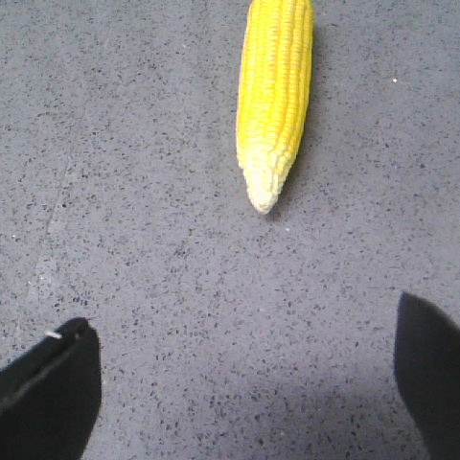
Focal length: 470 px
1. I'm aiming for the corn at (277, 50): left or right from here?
right
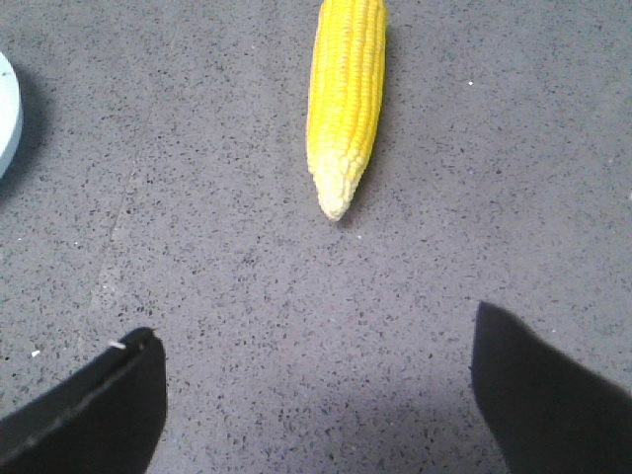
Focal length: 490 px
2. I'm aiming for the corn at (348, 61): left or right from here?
right
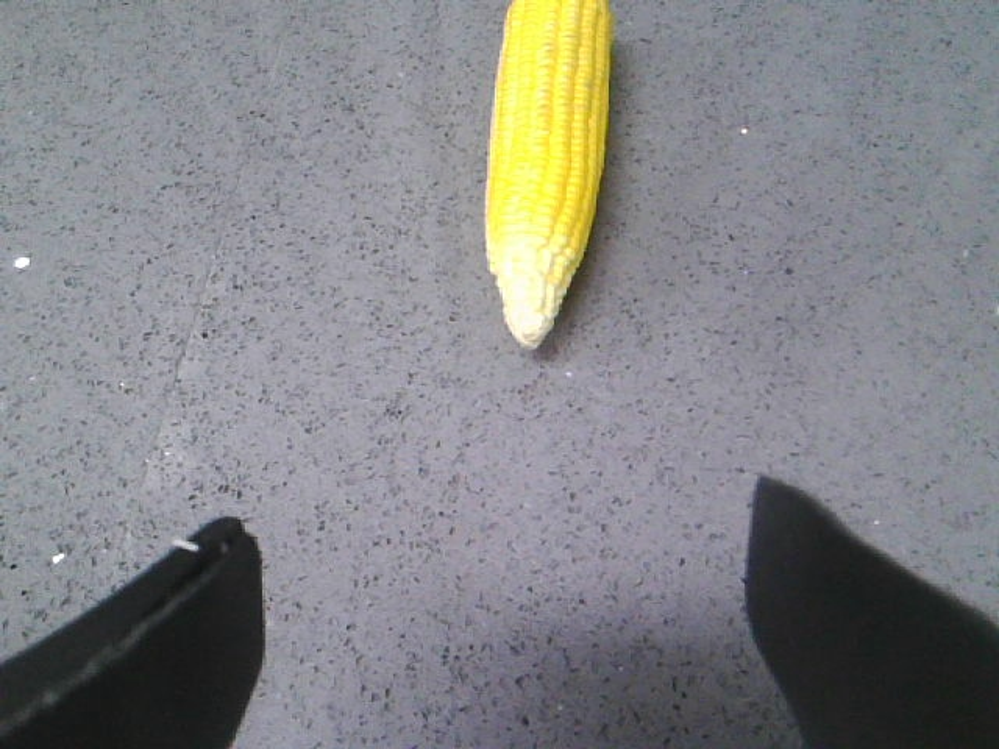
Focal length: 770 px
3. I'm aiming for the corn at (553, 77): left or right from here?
right
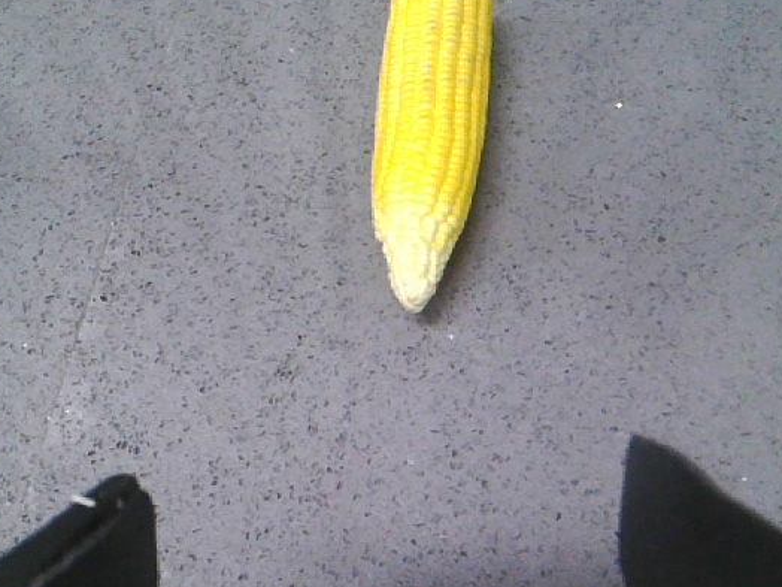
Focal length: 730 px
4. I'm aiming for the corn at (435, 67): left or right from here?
right
